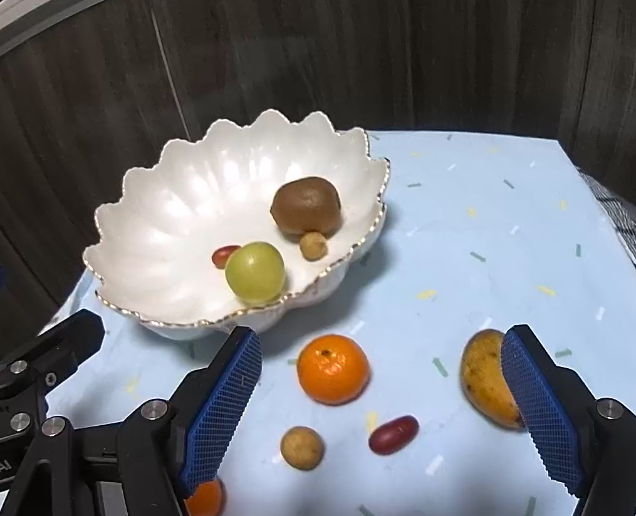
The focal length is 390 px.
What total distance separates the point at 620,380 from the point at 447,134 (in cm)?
36.3

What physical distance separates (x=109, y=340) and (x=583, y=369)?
15.29 inches

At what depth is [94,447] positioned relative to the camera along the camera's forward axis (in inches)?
2.81

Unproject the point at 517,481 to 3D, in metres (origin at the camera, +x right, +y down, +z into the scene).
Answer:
(0.111, 0.138, 0.180)

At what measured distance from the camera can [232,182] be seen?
42.9cm

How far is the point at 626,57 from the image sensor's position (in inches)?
10.99

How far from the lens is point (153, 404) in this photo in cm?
8.2

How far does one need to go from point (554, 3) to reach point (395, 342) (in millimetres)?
438

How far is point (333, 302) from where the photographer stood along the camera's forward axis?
311 millimetres

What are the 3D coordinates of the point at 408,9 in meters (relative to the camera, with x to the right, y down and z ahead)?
(0.154, -0.460, 0.595)

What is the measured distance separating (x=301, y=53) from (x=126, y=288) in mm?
479

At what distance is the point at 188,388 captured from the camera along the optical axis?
90 millimetres

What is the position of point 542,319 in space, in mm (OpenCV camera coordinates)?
(166, 50, 252)

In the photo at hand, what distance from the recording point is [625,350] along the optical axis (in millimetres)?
210

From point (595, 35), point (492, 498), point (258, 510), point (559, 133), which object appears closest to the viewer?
point (492, 498)

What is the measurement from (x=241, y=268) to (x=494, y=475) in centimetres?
22.6

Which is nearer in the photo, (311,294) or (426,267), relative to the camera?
(311,294)

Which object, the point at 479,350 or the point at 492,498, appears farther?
the point at 479,350

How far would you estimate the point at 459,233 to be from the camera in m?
0.34

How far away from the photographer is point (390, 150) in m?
0.45

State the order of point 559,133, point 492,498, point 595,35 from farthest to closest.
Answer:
point 559,133, point 595,35, point 492,498

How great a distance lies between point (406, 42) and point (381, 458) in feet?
2.29
